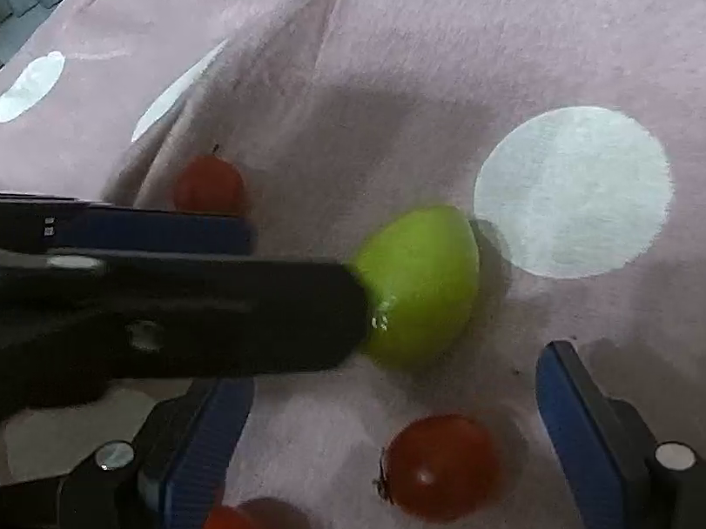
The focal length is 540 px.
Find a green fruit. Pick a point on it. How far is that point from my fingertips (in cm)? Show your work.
Where the fingertips would meet: at (405, 360), depth ≈ 12.9 cm
Green fruit: at (423, 290), depth ≈ 13.6 cm
Ahead = object depth − fingertip depth = 13.6 − 12.9 = 0.7 cm
Right of the fingertips ≈ 0.5 cm
Down from the fingertips ≈ -1.7 cm
Straight-line distance = √(ahead² + right² + down²) = √(0.7² + 0.5² + (-1.7)²) = 1.9 cm
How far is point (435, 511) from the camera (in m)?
0.113
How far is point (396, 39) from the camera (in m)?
0.230
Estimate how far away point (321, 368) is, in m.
0.084
